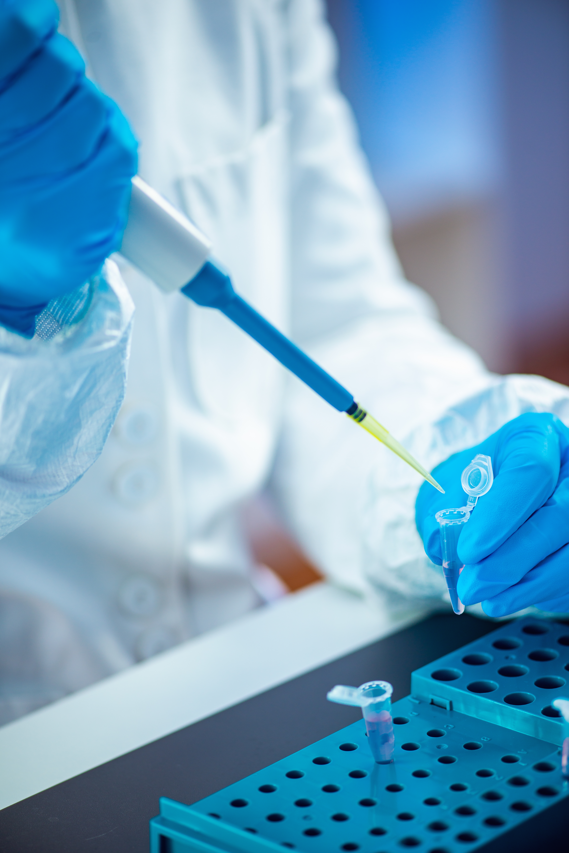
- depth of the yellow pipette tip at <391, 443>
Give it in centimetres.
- Somewhere near 50.0 centimetres.
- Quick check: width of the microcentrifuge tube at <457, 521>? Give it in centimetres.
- It's about 1.2 centimetres across.
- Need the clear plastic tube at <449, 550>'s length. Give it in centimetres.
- I make the clear plastic tube at <449, 550> about 3.8 centimetres.
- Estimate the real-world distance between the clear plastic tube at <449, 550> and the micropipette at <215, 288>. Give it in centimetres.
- I'd say 13.0 centimetres.
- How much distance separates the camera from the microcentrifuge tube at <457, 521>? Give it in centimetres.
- Around 46.2 centimetres.
